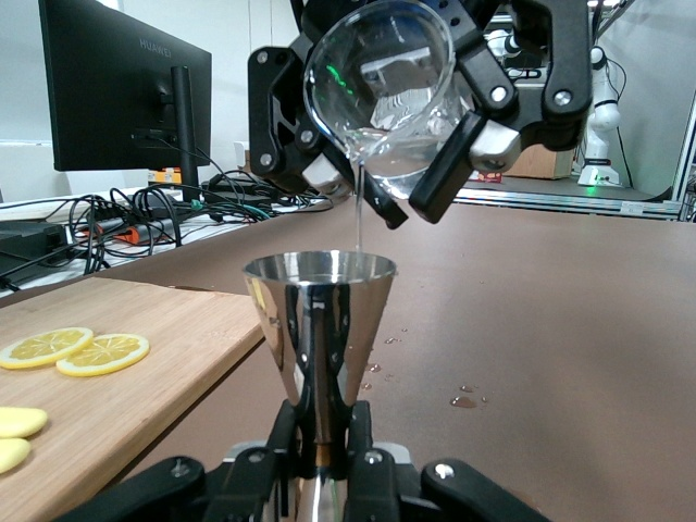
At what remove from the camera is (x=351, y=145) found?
0.188 metres

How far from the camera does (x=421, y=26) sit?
17.4 centimetres

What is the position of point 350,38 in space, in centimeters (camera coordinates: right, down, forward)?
(-0.1, -10.1, 18.6)

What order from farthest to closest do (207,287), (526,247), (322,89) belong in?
1. (526,247)
2. (207,287)
3. (322,89)

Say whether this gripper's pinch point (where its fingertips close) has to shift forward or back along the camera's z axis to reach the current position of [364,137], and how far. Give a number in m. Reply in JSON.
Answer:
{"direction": "forward", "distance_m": 0.023}

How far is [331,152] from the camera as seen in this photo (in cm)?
22.2

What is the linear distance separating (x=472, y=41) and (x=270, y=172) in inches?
4.63

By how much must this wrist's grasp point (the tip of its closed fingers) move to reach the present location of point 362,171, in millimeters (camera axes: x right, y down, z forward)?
(15, -107, 35)

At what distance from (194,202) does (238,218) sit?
109mm

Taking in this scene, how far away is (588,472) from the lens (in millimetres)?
236

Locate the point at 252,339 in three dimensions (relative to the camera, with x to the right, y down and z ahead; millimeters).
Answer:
(-84, 63, 358)

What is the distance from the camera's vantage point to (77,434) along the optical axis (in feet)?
0.734

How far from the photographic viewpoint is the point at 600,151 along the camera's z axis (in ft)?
7.987

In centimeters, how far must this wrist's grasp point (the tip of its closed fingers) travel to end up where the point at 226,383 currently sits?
17.0

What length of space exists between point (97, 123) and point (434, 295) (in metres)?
0.747

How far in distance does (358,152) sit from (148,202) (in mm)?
713

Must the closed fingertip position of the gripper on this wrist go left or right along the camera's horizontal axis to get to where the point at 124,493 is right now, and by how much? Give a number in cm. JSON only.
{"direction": "left", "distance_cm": 4.5}

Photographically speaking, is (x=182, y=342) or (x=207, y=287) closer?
(x=182, y=342)

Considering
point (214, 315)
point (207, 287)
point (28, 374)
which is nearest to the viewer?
point (28, 374)

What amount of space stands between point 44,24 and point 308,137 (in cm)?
76.5

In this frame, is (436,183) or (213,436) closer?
(436,183)

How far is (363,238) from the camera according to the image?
820mm

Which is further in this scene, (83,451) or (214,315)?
(214,315)

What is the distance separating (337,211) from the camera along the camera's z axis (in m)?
1.130

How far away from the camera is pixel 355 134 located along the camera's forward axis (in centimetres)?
19.0

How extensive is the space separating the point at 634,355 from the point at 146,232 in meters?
0.719

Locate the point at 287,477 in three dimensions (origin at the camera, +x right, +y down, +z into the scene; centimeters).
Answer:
(-2.0, 6.6, 13.0)
